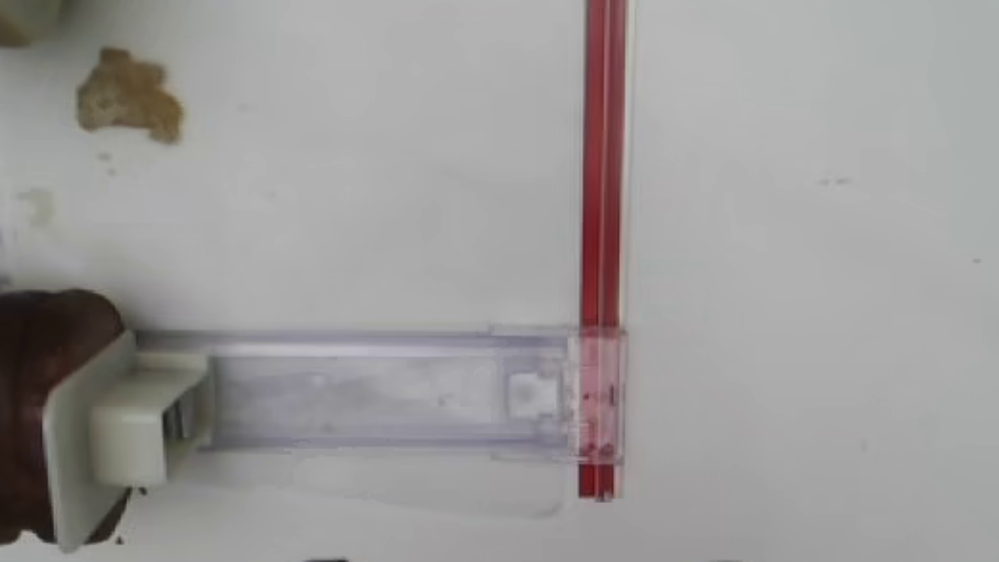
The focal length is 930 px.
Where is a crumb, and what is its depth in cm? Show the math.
Location: (123, 91)
Endpoints: (80, 85), (179, 102)
Size in the image = √((179 − 80)² + (102 − 85)²) = 100 px
Real size ≈ 2.4 cm
Depth = focal length × real size ÷ size in the image = 930 × 2.4 ÷ 100 = 22.3 cm
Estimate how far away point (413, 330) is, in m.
0.252
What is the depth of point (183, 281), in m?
0.249
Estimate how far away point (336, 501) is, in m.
0.268
